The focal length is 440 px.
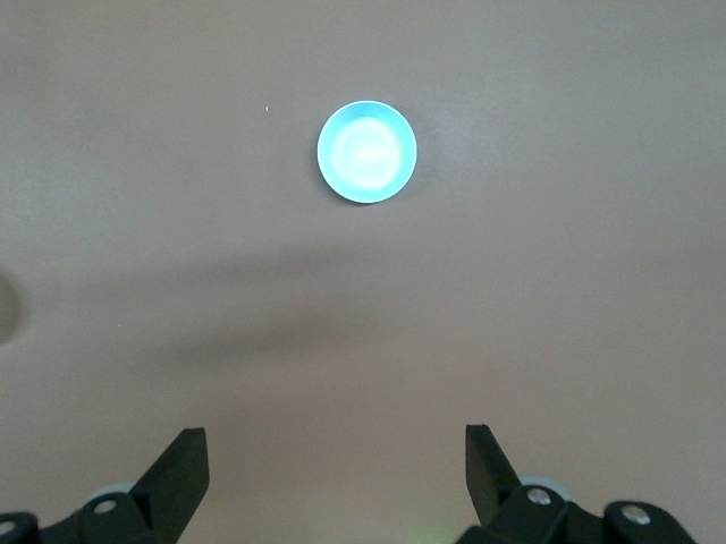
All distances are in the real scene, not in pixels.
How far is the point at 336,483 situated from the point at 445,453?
16.8 cm

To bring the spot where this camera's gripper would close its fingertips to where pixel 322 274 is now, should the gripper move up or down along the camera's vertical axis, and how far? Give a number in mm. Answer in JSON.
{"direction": "up", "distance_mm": 58}

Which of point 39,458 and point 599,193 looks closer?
point 599,193

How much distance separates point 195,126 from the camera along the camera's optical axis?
0.56m

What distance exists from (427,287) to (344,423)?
0.23m

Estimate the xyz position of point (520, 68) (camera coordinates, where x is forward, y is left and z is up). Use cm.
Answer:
(55.1, -19.5, 26.0)

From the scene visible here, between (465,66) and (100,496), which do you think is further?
(465,66)

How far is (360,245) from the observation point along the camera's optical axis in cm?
58.8

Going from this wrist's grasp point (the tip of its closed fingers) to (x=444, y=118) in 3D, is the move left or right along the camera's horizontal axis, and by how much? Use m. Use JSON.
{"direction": "right", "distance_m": 0.111}

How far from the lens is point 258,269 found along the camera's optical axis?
0.59 m

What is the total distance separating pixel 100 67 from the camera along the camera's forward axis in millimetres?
542

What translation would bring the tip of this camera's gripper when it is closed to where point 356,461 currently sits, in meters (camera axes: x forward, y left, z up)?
(0.481, 0.003, -0.217)

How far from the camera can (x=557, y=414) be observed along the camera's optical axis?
0.64m

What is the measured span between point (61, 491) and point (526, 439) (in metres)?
0.69

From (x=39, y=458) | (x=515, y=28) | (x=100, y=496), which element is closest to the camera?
(x=100, y=496)

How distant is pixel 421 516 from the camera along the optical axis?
2.174 feet

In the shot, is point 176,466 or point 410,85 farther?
point 410,85

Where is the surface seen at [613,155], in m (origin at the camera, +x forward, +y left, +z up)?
(0.571, -0.324, 0.155)

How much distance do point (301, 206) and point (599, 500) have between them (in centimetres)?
62.5

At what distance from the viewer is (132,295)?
59.4 cm

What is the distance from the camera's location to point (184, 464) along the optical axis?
131mm

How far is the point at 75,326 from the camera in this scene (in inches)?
23.63

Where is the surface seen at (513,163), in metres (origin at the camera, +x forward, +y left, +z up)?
(0.572, -0.193, 0.144)

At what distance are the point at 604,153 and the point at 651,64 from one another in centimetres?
12.2

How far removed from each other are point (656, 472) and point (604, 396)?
0.15 metres

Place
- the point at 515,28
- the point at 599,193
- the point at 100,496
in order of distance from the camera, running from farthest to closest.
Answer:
the point at 599,193, the point at 515,28, the point at 100,496

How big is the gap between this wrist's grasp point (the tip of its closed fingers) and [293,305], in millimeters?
446
